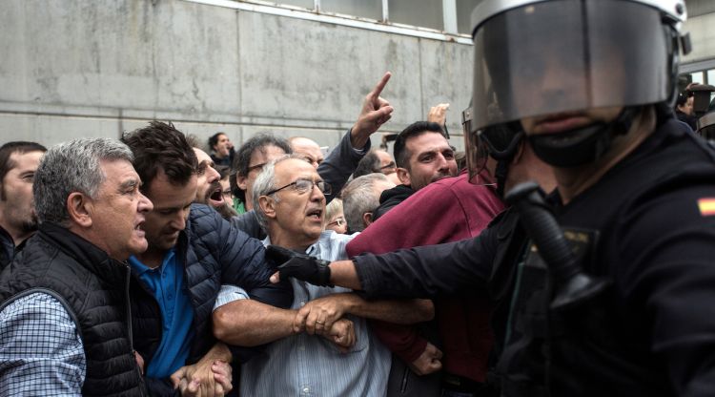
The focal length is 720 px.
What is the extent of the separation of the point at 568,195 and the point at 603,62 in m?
0.31

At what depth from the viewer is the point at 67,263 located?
2436 millimetres

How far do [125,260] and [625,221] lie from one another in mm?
1970

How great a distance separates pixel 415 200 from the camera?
2.94 metres

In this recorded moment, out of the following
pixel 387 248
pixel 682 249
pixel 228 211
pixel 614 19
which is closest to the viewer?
pixel 682 249

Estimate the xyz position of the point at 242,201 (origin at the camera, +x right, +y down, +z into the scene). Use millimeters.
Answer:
(-837, 24, 5230)

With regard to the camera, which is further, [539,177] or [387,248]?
[387,248]

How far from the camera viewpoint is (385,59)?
965 centimetres

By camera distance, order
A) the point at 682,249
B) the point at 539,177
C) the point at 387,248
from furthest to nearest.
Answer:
the point at 387,248
the point at 539,177
the point at 682,249

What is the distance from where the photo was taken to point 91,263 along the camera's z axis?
248 cm

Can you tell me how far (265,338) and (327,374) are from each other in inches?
11.9

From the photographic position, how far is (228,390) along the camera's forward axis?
9.07 feet

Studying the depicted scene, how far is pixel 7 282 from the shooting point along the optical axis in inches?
92.0

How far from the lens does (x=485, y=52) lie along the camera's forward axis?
5.58 feet

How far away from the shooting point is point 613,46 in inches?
57.6

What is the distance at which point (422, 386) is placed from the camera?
2.94 m

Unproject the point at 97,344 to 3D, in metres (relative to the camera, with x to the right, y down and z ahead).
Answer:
(-0.86, 0.48, 2.37)

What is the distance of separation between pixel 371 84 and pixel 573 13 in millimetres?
7971

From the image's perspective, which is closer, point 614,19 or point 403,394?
point 614,19

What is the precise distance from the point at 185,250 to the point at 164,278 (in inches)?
5.4

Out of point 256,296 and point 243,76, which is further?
point 243,76

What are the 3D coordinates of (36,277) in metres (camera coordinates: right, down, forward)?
(-1.04, 0.25, 2.33)

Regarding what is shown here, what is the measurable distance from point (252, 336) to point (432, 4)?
8.84 meters
